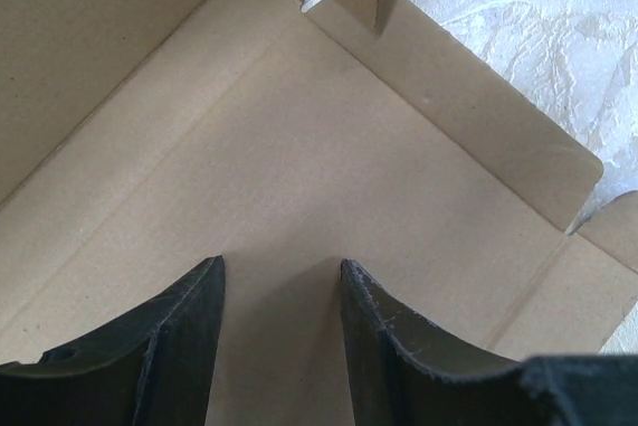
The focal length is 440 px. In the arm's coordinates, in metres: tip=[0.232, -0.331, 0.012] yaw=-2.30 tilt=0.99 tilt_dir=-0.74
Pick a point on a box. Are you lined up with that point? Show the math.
Box: pixel (125, 145)
Going straight down, the gripper lands at: (281, 271)
Gap right in the image ≈ -0.056 m
Gap up in the image ≈ 0.044 m
Image right, in the arm's axes = (cos(yaw), sin(yaw)) = (cos(-2.30), sin(-2.30)) = (-0.666, -0.746)
Image up, in the arm's axes = (-sin(yaw), cos(yaw)) = (0.746, -0.666)
Move = gap right × image right + gap up × image up = -0.056 × (-0.666, -0.746) + 0.044 × (0.746, -0.666) = (0.070, 0.012) m
New position = tip + move = (0.232, -0.331) + (0.070, 0.012) = (0.302, -0.319) m
Length of the move = √(0.070² + 0.012²) = 0.071 m
Lined up (within 0.02 m)? 0.071 ≥ 0.02, so no
